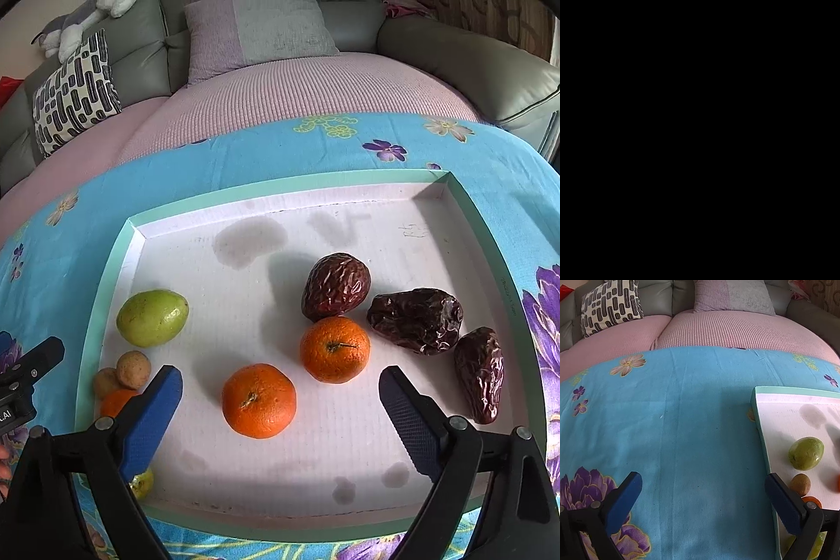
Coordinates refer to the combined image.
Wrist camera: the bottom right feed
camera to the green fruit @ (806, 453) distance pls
0.123 m, roughly.
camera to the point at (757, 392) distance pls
0.196 m, roughly.
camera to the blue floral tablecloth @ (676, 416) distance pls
0.204 m, roughly.
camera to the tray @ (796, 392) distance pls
0.193 m, roughly.
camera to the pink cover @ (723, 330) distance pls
0.389 m, roughly.
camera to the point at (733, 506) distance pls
0.131 m, roughly.
